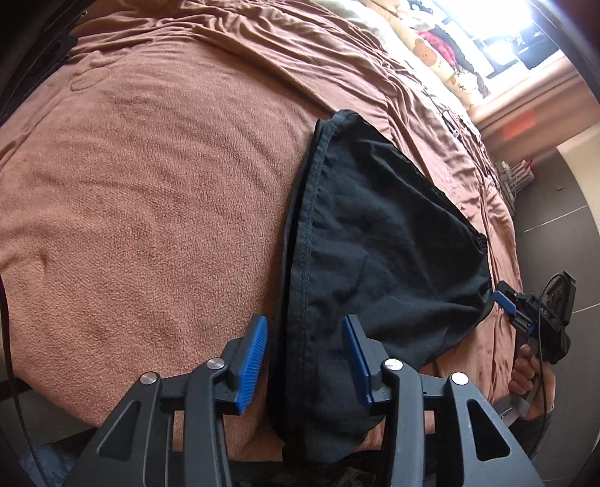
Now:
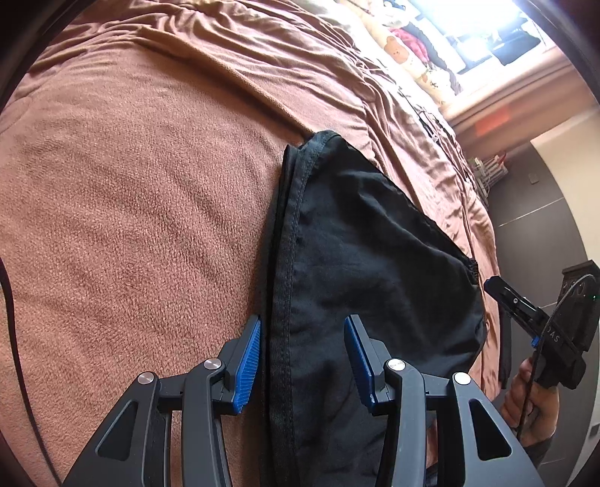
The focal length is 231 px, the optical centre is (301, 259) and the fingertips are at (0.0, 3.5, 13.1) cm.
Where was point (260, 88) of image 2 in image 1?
[297, 79]
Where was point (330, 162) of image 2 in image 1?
[349, 130]
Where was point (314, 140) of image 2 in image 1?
[338, 114]
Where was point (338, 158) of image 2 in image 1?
[356, 129]
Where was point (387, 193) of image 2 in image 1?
[397, 160]
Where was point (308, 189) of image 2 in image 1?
[333, 148]
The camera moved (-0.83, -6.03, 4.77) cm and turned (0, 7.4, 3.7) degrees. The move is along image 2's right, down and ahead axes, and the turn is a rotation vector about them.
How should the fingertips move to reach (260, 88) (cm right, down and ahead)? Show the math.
Same point in image 1: (297, 79)
Lens distortion: too large to triangulate
Depth by eye ≈ 16.8 cm
Right of the camera ≈ -3.8 cm
Down from the camera ≈ -15.8 cm
From the fingertips = (right, down, depth) - fingertips = (-3.8, -15.8, 16.8) - (0.0, 3.5, 13.1) = (-3.8, -19.3, 3.7) cm
Between the fingers? no
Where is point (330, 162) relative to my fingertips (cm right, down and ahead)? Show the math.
Same point in image 1: (349, 130)
Lens distortion: too large to triangulate
Depth by eye ≈ 17.8 cm
Right of the camera ≈ 2.4 cm
Down from the camera ≈ -8.0 cm
From the fingertips = (right, down, depth) - fingertips = (2.4, -8.0, 17.8) - (0.0, 3.5, 13.1) = (2.4, -11.5, 4.7) cm
Between the fingers? no
